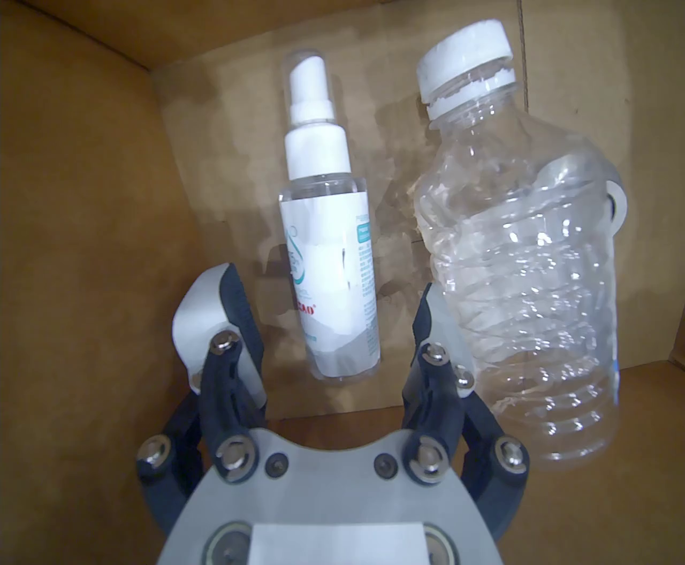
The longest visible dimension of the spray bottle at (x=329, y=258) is 129mm.
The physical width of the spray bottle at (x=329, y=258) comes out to 35mm.
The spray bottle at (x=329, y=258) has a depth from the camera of 100mm.
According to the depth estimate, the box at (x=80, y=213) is 77mm from the camera.
